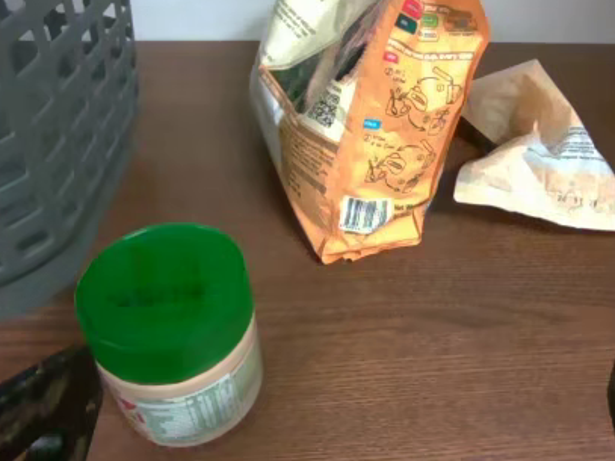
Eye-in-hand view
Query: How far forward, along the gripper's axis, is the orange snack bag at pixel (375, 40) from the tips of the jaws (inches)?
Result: 7.5 inches
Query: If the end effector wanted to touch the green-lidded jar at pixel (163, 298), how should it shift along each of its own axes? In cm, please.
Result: Left: 7.6 centimetres / down: 4.6 centimetres / forward: 8.3 centimetres
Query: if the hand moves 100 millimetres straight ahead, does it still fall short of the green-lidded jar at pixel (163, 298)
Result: No
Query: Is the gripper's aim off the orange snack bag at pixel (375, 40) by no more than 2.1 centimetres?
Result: No
